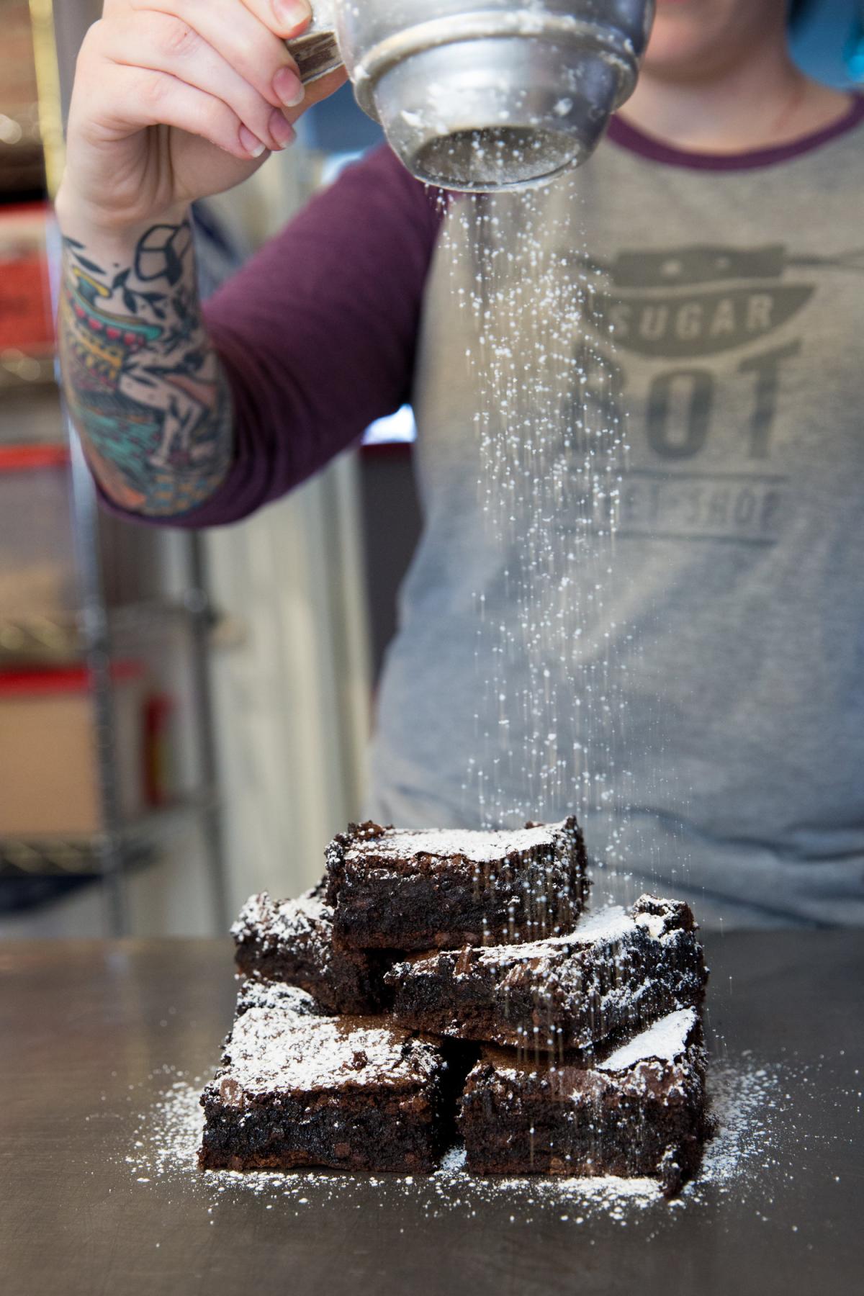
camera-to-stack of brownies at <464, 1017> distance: 545 millimetres
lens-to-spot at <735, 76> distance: 794 millimetres
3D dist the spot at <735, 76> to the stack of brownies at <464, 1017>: 434 millimetres
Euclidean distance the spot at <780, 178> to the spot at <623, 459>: 135 millimetres
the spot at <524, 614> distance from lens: 745 millimetres
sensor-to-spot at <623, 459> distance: 745 millimetres
